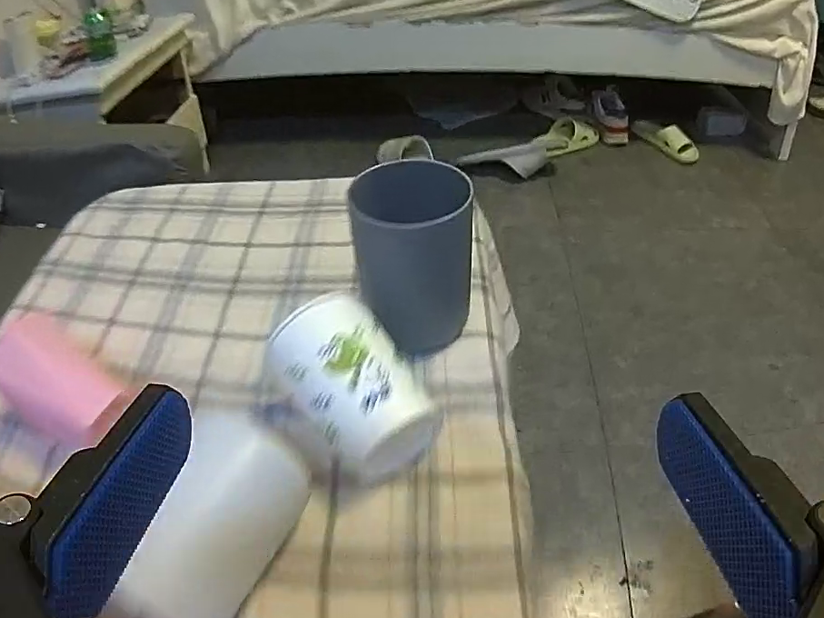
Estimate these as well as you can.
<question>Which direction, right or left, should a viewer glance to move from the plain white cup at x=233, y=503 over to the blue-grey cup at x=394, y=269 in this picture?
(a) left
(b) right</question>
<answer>(b)</answer>
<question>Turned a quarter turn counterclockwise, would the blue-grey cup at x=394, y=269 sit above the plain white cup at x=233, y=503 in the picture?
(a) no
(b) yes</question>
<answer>(b)</answer>
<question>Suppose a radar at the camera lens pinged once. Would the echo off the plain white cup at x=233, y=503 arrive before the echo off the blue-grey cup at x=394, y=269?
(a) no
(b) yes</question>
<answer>(b)</answer>
